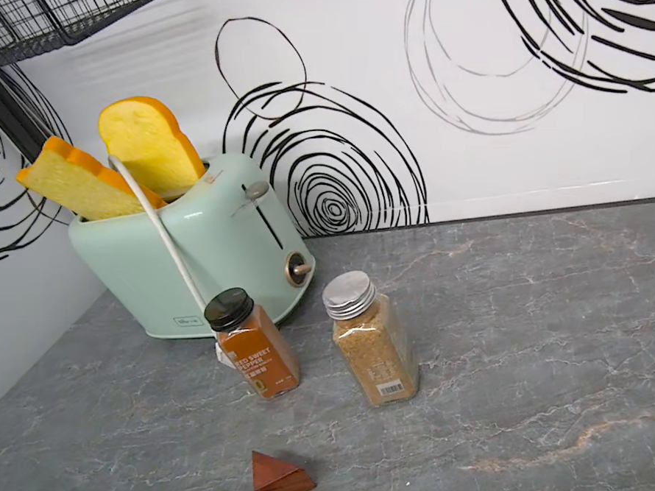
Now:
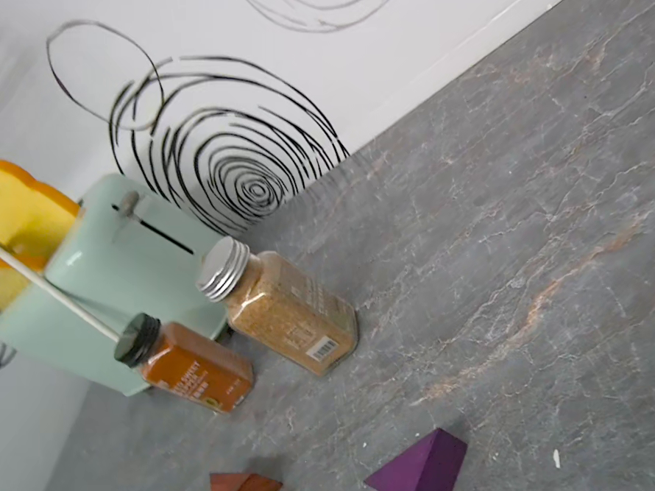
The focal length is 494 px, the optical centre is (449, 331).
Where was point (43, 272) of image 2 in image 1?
[159, 213]
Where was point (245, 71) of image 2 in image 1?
[379, 122]
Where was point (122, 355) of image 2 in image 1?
[213, 318]
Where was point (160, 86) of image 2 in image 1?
[301, 97]
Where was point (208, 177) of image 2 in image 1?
[298, 180]
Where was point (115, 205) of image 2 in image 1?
[244, 186]
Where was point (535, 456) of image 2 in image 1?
out of view
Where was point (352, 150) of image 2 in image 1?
[433, 219]
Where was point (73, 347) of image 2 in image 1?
[138, 279]
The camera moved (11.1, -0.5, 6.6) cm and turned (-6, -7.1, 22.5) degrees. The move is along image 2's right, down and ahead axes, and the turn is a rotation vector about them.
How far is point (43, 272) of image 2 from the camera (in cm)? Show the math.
Match in image 1: (159, 213)
Lens distortion: small, but non-square pixels can throw off triangulation
Depth by eye ~ 45.4 cm
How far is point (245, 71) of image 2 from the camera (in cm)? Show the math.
Match in image 1: (379, 122)
Lens distortion: small, but non-square pixels can throw off triangulation
Depth by eye ~ 55.3 cm
